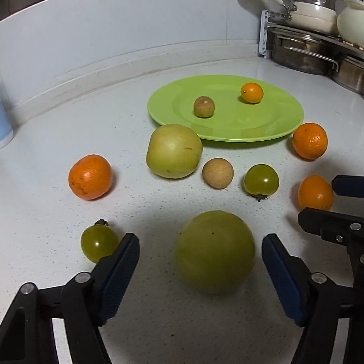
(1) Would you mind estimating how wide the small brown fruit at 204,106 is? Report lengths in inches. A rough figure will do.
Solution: 1
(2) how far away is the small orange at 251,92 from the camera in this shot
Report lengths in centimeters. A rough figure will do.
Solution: 28
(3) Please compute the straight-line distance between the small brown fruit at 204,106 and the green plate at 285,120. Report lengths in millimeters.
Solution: 105
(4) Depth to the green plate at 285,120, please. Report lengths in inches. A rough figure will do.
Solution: 10
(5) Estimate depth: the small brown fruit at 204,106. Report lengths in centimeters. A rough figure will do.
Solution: 25
